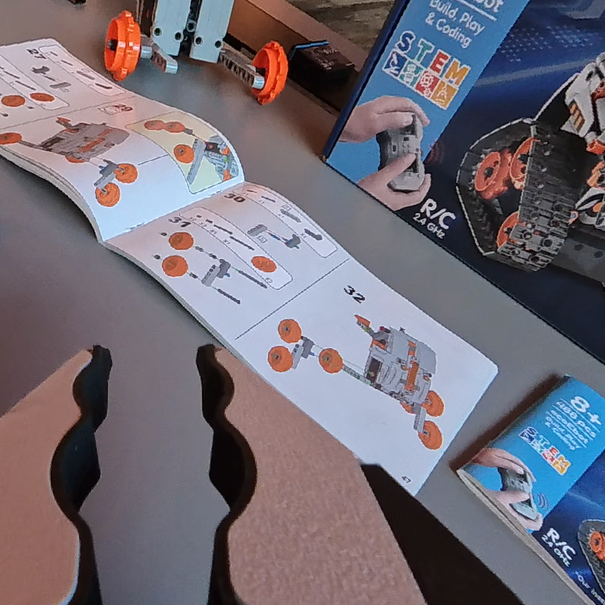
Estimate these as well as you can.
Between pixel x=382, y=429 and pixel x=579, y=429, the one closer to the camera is pixel x=382, y=429.
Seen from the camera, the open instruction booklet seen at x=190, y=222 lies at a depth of 12.3 inches.
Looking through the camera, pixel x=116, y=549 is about 6.6 inches away.
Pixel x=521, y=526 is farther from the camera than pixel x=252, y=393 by 5.6 inches.
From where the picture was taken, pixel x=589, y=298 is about 15.1 inches away.
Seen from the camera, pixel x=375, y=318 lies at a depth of 12.9 inches.
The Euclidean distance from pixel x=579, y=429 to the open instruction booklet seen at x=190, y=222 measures 8.8 inches.
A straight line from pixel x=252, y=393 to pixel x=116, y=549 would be 3.8 inches long.
